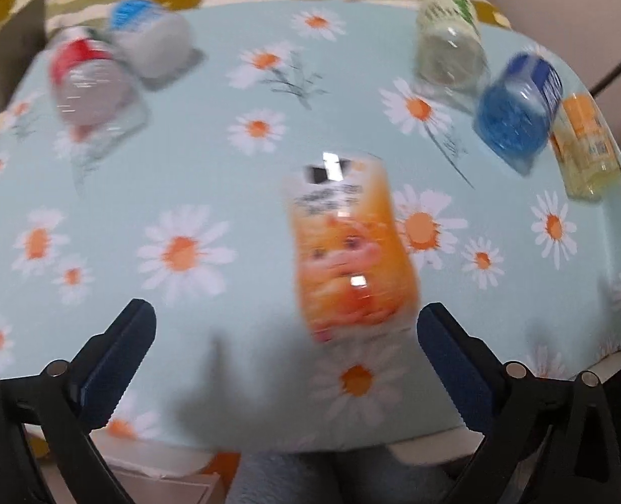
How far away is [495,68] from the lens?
0.807 feet

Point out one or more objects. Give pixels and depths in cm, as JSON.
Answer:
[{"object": "red cup", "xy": [89, 83], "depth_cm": 15.5}, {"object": "orange cup", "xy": [351, 249], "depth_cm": 13.2}, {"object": "daisy-print table", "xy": [190, 158], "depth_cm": 20.0}]

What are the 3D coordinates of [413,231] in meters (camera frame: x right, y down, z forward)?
(0.067, -0.013, 0.196)

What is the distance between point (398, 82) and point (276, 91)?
0.104 m

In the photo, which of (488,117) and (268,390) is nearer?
(268,390)

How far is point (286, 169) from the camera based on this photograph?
0.201 m

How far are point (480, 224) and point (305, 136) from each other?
0.142 metres

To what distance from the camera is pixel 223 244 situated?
0.187 m

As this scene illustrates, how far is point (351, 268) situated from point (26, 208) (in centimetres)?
26.6

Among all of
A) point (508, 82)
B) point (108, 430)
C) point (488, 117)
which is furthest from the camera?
point (488, 117)

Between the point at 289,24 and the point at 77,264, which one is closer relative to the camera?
the point at 77,264

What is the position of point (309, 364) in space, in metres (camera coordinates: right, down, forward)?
(0.000, 0.066, 0.173)

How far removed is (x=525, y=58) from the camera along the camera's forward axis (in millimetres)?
182

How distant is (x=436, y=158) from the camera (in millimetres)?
211

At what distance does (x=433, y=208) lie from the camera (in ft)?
0.659

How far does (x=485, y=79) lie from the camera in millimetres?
199

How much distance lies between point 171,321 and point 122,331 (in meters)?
0.095

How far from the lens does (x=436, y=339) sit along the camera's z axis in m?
0.100
